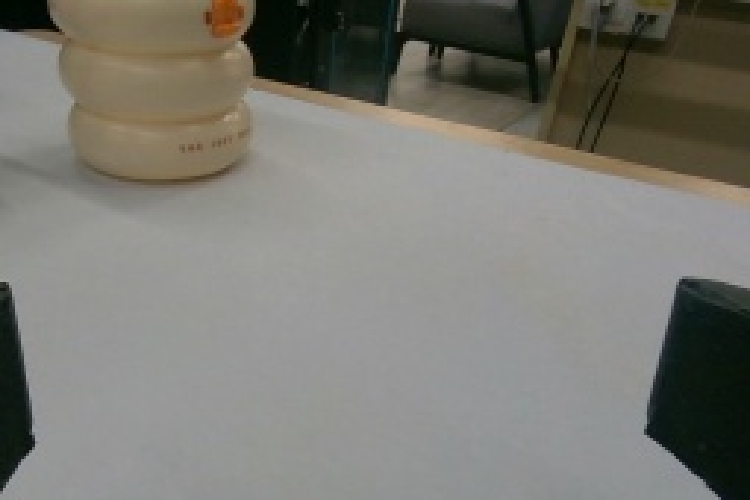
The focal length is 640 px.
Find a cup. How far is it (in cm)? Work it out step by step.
Position in the image: (154, 66)
Endpoints: (60, 73), (251, 73)
Size in pixels = 251 - 60 = 191 px
Real size ≈ 9.7 cm
Depth = focal length * real size / size in pixels = 640 * 9.7 / 191 = 32.5 cm
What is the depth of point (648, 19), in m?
1.295
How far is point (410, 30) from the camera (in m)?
3.147
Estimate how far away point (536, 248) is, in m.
0.302
